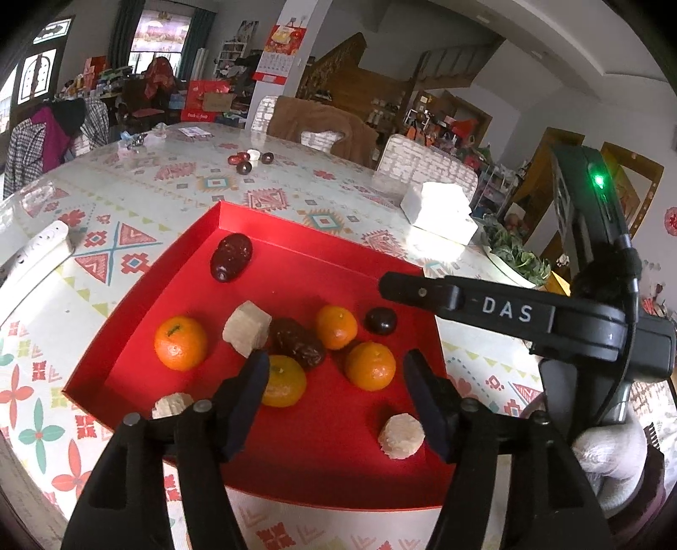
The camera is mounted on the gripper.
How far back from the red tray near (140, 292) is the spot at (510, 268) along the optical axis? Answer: ~31.2 centimeters
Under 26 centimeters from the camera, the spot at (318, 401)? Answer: Yep
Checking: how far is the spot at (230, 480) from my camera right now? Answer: ~10.5 centimeters
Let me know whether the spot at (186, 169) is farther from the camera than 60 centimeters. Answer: Nope
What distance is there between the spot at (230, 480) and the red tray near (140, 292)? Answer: ~13.6 centimeters
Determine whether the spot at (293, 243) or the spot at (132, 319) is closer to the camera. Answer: The spot at (132, 319)
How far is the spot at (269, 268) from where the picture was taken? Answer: ~24.3 centimeters
